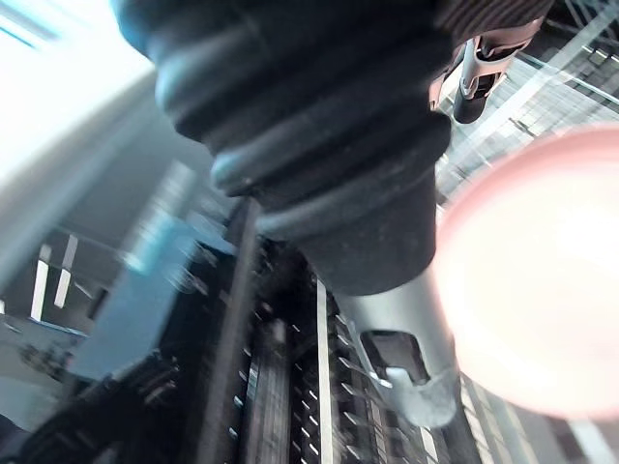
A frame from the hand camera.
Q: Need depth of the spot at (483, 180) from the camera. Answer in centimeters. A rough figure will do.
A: approx. 23 cm
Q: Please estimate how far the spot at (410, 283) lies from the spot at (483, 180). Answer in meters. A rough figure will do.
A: approx. 0.21 m
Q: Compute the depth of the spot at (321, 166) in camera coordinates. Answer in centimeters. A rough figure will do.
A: approx. 5 cm
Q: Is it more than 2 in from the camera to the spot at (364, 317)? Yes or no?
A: yes
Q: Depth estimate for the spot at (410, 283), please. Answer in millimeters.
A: approx. 66 mm
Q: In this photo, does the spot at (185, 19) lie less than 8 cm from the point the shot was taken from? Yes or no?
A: yes
